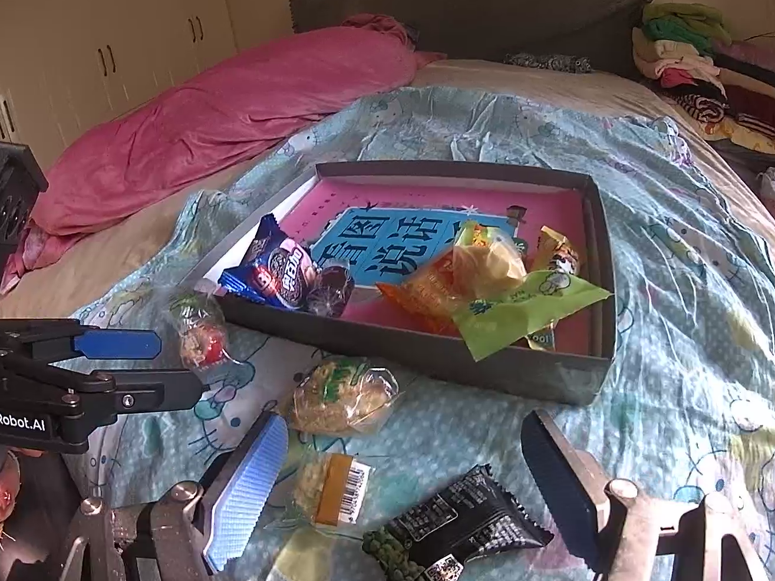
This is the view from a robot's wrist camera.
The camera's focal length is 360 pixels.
Relative to the green pack at (x=520, y=310), is the blue Oreo pack at (x=281, y=271) on the left or the right in the image?
Answer: left
Looking at the shallow dark box at (x=411, y=345), would the black-green pack at (x=446, y=540) have to come closer to the camera or go farther from it to end up there?
Answer: farther
Is the yellow pastry pack at (x=343, y=395) too wide to be grasped by fingers that can open only to 20 mm? Return a boolean.
Answer: True
If the small pack at (x=331, y=487) were pushed to the blue Oreo pack at (x=281, y=271), would it move closer to the viewer or farther from the viewer?
Answer: farther
